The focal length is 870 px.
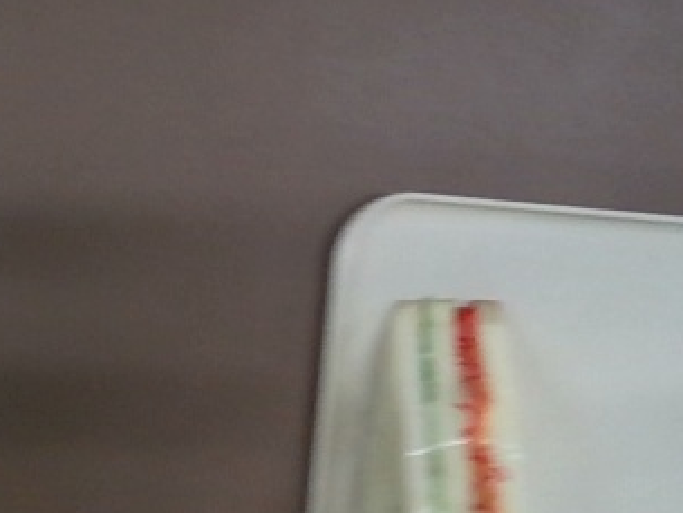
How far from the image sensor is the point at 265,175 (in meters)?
0.393

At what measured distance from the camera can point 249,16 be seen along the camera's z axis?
0.382 m

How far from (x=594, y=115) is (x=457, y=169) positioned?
6.6 centimetres

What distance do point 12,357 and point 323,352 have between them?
0.145 meters

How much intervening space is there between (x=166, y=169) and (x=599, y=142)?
196 mm

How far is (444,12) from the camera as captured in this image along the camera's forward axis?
390 millimetres

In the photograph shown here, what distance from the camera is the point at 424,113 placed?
39.5 centimetres

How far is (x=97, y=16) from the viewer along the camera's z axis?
376 mm

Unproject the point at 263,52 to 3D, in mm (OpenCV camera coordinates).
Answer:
(-35, -89, 385)

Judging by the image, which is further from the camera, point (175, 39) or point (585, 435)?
point (585, 435)

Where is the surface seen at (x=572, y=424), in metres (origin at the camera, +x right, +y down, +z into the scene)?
(0.111, 0.081, 0.422)

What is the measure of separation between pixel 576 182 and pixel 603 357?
8.5 centimetres

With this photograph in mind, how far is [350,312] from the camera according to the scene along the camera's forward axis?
0.402m

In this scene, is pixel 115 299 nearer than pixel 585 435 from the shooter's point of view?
Yes

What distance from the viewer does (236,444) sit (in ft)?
1.346

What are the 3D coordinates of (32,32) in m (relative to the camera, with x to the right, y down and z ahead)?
(-0.135, -0.097, 0.375)

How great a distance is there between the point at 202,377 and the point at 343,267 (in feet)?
0.276

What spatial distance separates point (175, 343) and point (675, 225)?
23.9 centimetres

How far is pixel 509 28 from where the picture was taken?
1.290 feet

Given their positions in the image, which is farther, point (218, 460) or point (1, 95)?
point (218, 460)

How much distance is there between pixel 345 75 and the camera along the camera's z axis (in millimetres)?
390
